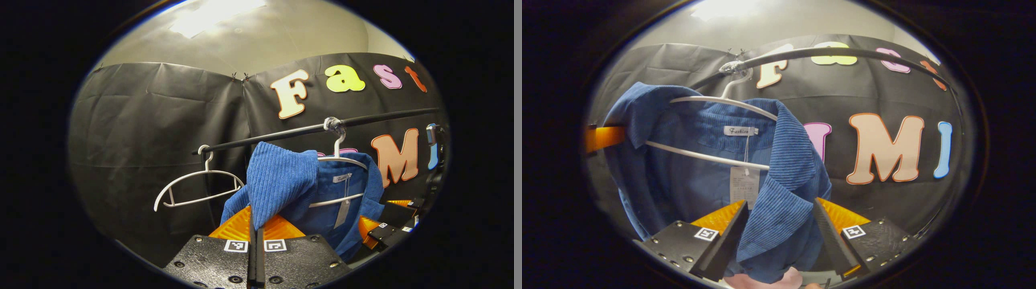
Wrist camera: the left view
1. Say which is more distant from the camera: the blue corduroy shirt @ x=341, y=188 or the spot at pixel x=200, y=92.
spot at pixel x=200, y=92
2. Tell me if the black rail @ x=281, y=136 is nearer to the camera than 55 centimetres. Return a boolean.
true
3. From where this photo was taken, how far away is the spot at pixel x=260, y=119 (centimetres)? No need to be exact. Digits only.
72
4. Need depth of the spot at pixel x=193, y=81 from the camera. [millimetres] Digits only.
518
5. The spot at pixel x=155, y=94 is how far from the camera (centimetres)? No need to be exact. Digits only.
36
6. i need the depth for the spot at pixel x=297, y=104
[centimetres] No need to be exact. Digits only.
56
